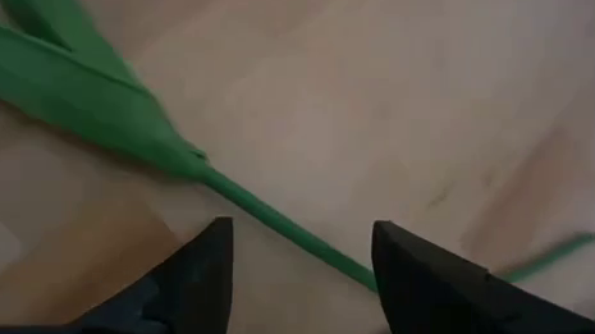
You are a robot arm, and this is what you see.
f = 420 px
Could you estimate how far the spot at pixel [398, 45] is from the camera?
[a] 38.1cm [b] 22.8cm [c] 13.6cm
[c] 13.6cm
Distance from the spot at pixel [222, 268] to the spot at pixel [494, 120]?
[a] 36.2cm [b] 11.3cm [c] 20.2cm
[b] 11.3cm
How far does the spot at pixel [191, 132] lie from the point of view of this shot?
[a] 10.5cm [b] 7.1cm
[a] 10.5cm
